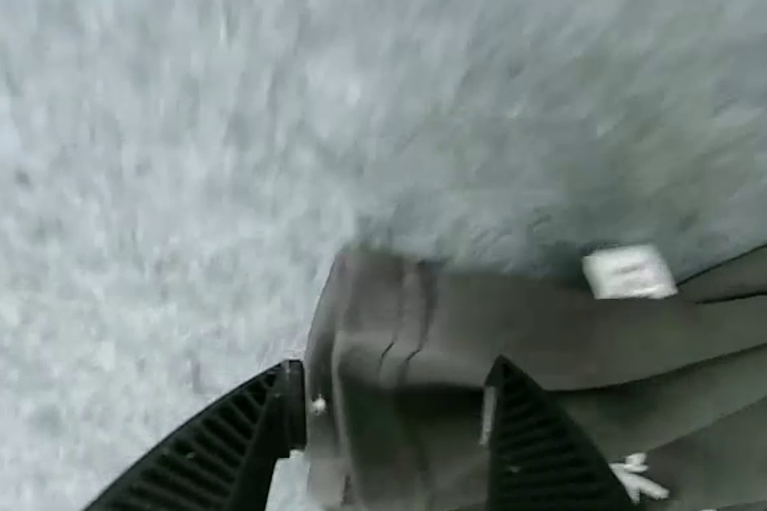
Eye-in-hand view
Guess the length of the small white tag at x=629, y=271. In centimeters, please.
2.2 centimeters
